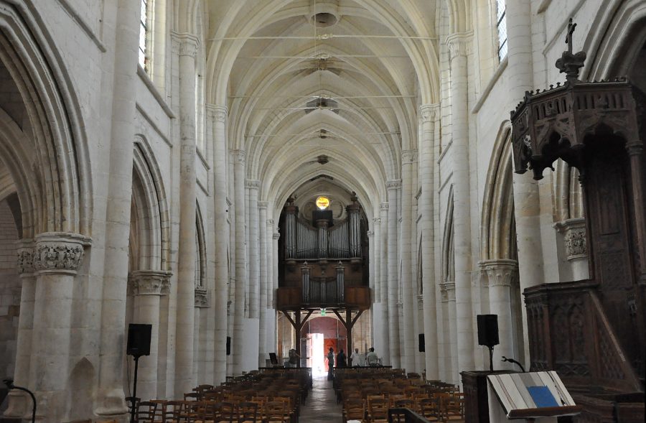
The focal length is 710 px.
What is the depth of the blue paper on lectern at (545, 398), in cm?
575.8
